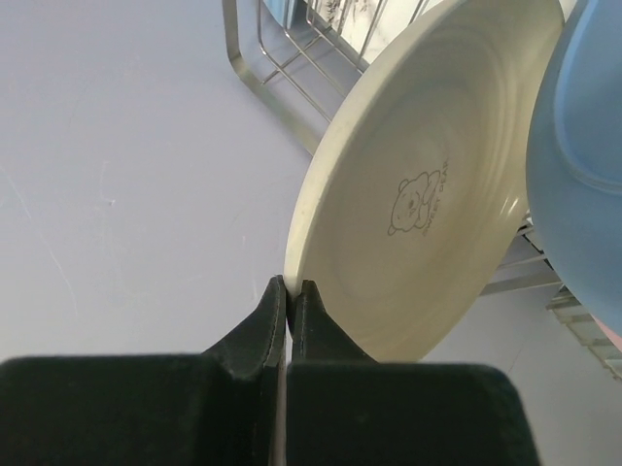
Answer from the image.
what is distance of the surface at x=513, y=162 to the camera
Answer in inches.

7.2 inches

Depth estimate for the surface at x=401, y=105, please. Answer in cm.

12.7 centimeters

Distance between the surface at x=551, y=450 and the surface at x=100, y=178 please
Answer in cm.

46.1 centimeters

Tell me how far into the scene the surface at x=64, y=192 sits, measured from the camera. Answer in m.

0.311 meters

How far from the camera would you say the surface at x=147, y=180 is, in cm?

32.9 centimeters

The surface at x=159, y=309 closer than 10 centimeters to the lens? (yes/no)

no

